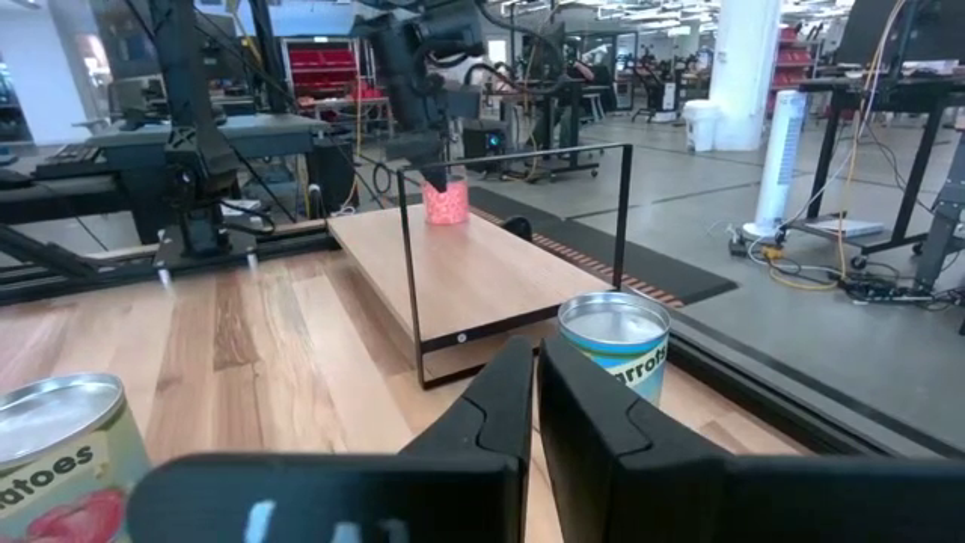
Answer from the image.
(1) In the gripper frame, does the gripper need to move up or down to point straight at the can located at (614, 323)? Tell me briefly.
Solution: Move down.
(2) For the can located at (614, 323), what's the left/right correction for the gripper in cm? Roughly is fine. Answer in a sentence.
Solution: The side-to-side move that centers the gripper on the can located at (614, 323) is 7 cm to the right.
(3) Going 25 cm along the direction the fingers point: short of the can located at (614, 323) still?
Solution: no
